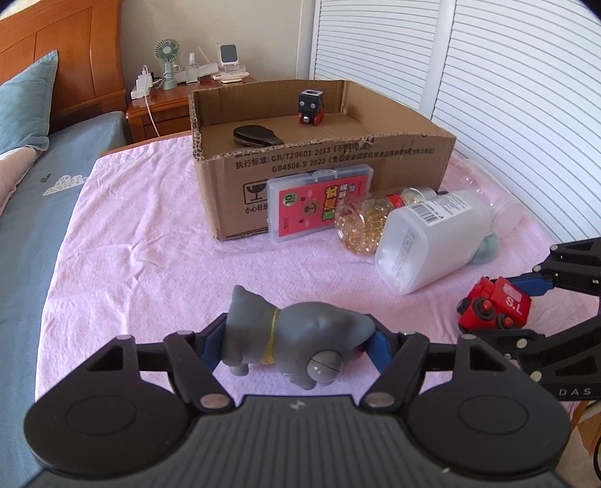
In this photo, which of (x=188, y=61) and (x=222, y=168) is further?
(x=188, y=61)

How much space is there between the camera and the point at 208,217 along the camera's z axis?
0.207 m

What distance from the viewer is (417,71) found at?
613 millimetres

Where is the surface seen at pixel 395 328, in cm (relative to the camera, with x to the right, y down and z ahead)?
(6.7, 5.2, 17.8)

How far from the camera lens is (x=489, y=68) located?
393 millimetres

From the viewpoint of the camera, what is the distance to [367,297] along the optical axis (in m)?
0.195

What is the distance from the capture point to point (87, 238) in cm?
22.0

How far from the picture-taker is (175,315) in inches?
6.96

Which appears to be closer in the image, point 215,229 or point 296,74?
point 215,229

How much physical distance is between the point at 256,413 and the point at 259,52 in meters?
1.380

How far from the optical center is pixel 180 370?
7.1cm

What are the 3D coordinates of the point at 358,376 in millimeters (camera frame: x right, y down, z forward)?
(37, 75, 155)

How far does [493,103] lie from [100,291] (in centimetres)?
71.9

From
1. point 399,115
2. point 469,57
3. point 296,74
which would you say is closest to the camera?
point 399,115

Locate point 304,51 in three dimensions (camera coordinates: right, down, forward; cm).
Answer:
(3.5, -95.6, 108.5)

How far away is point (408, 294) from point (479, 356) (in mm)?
124

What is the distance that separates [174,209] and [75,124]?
0.918 metres

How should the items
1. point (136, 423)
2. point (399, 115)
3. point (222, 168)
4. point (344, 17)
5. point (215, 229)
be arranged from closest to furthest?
point (136, 423) → point (222, 168) → point (215, 229) → point (399, 115) → point (344, 17)

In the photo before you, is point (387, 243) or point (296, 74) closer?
point (387, 243)

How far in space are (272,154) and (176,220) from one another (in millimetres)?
118

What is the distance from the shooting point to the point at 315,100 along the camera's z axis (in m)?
0.341

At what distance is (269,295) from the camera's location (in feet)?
0.636

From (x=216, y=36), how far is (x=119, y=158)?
98.7cm
